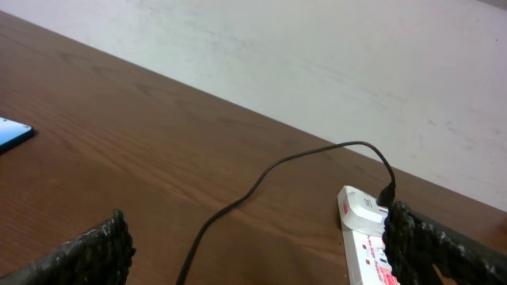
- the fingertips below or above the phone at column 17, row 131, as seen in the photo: Below.
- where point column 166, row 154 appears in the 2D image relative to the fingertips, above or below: Above.
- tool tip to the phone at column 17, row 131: 0.371m.
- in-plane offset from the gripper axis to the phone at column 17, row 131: Left by 0.294m, then down by 0.050m.
